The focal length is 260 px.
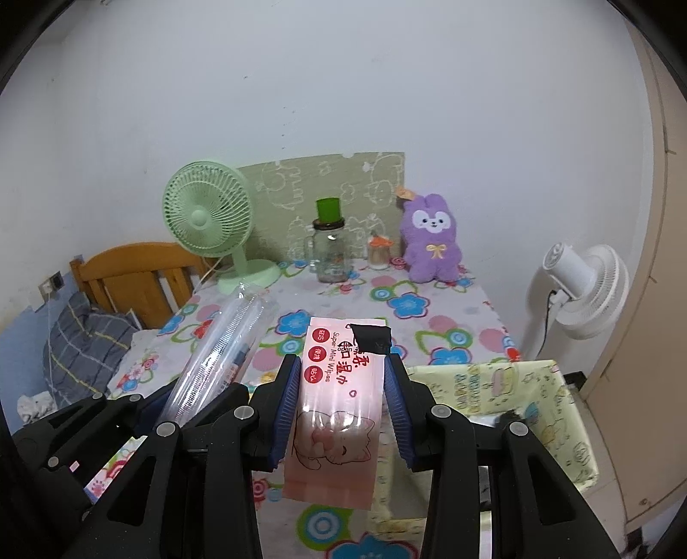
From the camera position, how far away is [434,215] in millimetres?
562

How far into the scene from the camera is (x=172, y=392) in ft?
0.358

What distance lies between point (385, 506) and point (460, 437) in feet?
0.403

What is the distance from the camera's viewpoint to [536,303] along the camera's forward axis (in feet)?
2.386

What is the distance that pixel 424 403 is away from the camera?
8.2 centimetres

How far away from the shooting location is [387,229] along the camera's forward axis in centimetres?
67.1

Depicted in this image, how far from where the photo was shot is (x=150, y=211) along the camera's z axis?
26.66 inches

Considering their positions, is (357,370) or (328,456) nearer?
(328,456)

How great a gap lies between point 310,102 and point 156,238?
651 mm

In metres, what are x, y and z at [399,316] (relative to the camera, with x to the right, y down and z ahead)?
(0.106, 0.040, 0.474)

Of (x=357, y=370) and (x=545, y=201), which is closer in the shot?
(x=357, y=370)

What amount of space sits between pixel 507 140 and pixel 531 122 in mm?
108

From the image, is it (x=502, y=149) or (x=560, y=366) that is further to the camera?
(x=560, y=366)

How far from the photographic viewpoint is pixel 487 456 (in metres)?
0.061

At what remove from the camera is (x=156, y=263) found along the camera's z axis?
0.742 meters

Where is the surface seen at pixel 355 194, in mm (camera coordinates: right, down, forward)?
(35, -250, 631)

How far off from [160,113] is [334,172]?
0.585m

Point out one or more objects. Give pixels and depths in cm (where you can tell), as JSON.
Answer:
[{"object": "yellow patterned fabric bin", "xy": [550, 409], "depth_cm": 19.1}, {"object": "purple plush rabbit", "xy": [434, 245], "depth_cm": 54.4}, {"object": "green desk fan", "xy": [211, 219], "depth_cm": 45.7}, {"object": "white floor fan", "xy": [588, 293]}]
